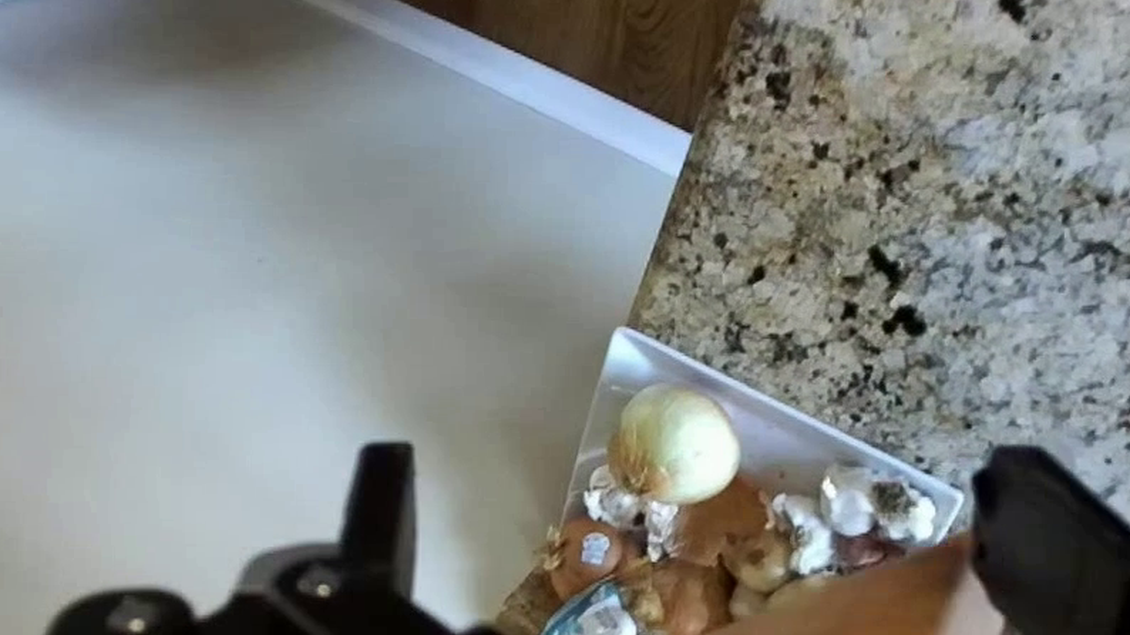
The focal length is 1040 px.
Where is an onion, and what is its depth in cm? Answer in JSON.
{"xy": [675, 450], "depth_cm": 74.9}
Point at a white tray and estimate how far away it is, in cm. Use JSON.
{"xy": [794, 446], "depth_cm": 76.3}
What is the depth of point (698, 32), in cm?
162.3
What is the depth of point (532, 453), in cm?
109.2
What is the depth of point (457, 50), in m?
1.774
